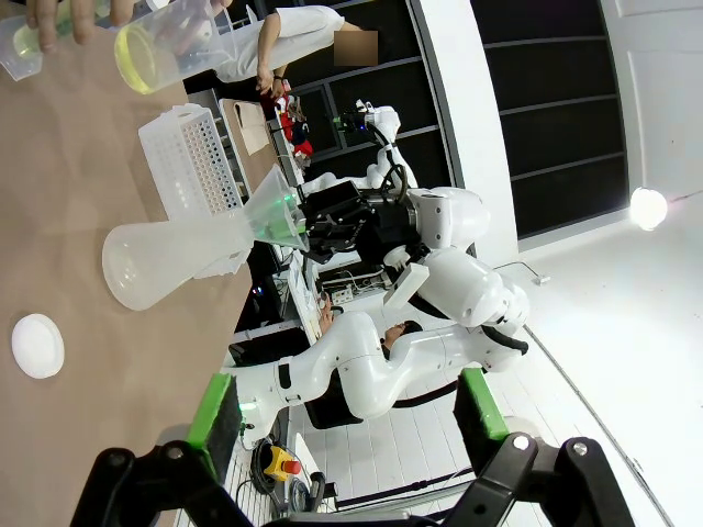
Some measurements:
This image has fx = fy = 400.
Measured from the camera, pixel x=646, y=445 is 210 cm away.
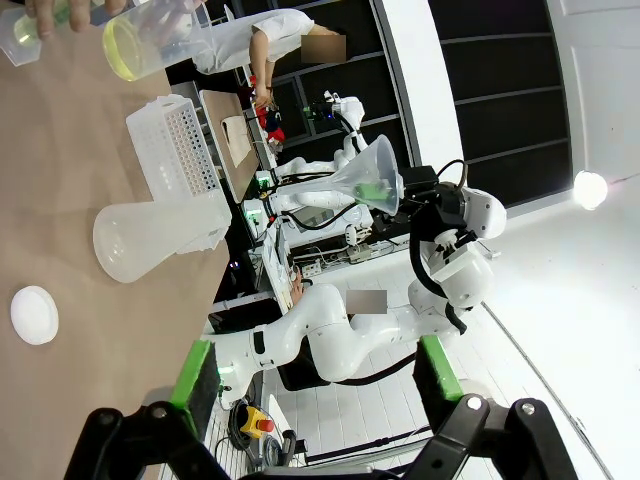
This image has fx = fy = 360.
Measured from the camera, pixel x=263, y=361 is 85 cm away.
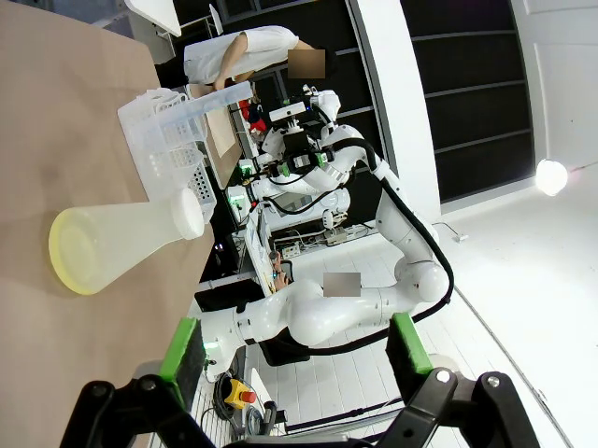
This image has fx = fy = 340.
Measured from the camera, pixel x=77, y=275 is 34 cm away.
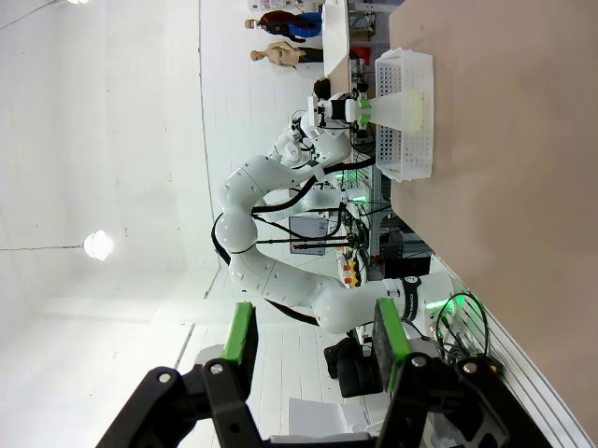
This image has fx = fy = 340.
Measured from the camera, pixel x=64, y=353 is 292 cm away.
